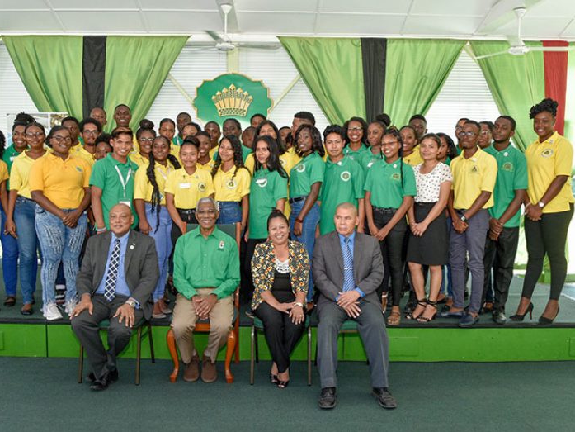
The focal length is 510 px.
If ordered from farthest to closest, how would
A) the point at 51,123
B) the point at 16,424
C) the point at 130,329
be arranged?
the point at 51,123, the point at 130,329, the point at 16,424

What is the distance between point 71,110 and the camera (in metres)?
6.43

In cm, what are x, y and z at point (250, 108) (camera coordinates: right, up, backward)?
(-48, 140, -659)

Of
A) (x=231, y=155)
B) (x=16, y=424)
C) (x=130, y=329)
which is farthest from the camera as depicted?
(x=231, y=155)

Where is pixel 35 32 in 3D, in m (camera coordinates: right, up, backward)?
(-3.23, 2.35, -6.41)

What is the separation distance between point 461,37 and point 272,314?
16.4ft

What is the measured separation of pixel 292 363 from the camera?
365 centimetres

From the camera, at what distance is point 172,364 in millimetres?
3556

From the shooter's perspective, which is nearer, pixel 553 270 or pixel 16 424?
pixel 16 424

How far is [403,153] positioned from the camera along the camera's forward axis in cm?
404

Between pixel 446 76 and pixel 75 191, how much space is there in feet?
16.0

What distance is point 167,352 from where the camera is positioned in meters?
3.64

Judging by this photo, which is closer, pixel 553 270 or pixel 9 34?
pixel 553 270

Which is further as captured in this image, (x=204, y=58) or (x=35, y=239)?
(x=204, y=58)

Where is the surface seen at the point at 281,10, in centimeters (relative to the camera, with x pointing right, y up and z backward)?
(-7, 240, -594)

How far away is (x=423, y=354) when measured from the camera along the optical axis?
3.70 meters

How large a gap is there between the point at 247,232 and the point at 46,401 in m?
1.76

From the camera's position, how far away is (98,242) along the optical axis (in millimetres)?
3323

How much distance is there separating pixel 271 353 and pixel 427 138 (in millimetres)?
1830

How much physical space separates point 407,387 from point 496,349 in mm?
914

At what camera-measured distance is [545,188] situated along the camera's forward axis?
3.76 meters

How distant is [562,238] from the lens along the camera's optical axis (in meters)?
3.75

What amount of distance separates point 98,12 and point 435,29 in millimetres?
4095
